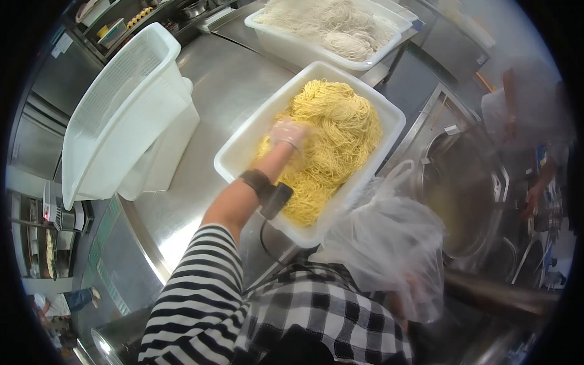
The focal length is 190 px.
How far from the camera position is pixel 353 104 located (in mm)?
427

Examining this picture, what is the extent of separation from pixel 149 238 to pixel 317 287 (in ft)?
2.201

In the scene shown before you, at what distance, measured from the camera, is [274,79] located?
759mm

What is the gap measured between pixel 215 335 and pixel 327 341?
0.383 ft

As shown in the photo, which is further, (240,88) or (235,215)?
(240,88)

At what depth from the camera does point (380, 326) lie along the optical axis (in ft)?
0.581

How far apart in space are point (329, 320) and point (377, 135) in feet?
1.532

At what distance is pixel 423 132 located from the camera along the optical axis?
23.08 inches

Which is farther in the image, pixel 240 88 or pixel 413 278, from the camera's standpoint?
pixel 240 88

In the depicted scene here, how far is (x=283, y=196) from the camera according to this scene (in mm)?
347

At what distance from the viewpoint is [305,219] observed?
1.573 feet

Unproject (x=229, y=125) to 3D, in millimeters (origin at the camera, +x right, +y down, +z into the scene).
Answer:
(-223, -205, 627)

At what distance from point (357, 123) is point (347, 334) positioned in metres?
0.441

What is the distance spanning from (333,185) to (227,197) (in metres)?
0.320

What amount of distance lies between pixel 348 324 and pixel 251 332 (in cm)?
11.9

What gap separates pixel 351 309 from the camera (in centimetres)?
19.2

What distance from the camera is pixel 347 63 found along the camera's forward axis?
1.459 ft

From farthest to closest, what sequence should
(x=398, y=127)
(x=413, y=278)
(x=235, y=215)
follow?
(x=398, y=127)
(x=235, y=215)
(x=413, y=278)

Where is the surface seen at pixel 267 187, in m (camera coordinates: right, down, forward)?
(-0.046, 0.010, 0.347)

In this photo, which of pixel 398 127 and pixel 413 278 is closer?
pixel 413 278

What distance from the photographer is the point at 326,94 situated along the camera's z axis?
1.445 feet

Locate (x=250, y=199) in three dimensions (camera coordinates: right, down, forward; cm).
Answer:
(-7.3, 2.9, 32.1)

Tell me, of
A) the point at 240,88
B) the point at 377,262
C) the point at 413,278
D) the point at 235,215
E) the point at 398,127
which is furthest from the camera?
the point at 240,88
